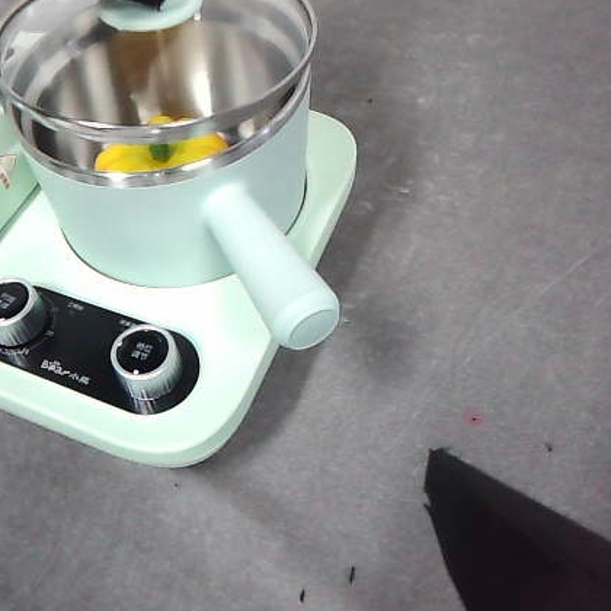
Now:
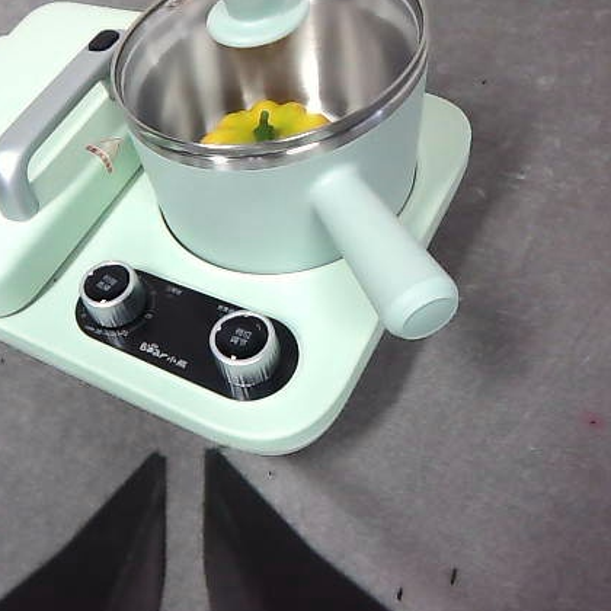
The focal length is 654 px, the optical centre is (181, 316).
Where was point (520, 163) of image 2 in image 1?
[403, 178]
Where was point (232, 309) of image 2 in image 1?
[133, 323]
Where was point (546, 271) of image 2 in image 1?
[428, 278]
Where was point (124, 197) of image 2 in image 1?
[22, 213]
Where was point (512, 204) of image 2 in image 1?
[397, 216]
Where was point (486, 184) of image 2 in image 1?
[373, 197]
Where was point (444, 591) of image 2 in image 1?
[343, 590]
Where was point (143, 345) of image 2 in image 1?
[44, 363]
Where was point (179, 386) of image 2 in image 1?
[82, 403]
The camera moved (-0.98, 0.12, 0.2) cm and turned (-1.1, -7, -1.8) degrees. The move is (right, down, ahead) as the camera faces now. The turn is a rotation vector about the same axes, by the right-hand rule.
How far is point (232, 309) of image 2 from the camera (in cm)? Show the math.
Match in image 1: (133, 323)
Lens distortion: small
With the camera's turn undone = (133, 323) rotated by (1.1, 7, 1.8) degrees = (213, 310)
Shift in x = 213 - 232 = -19 px
Pixels from centre = 213 - 181 = 32 px
Depth = (focal length · move right - pixels from centre · move ahead) / shift = (654 · (-0.98) - 32 · 0.2) / (-19) = (-640.92 - 6.4) / (-19) = -647.32 / (-19) = 34.1 cm
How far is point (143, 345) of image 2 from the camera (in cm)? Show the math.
Match in image 1: (44, 363)
Lens distortion: small
With the camera's turn undone = (44, 363) rotated by (1.1, 7, 1.8) degrees = (125, 347)
Shift in x = 125 - 143 = -18 px
Pixels from centre = 125 - 181 = -56 px
Depth = (focal length · move right - pixels from centre · move ahead) / shift = (654 · (-0.98) - (-56) · 0.2) / (-18) = (-640.92 - (-11.2)) / (-18) = -629.72 / (-18) = 35.0 cm
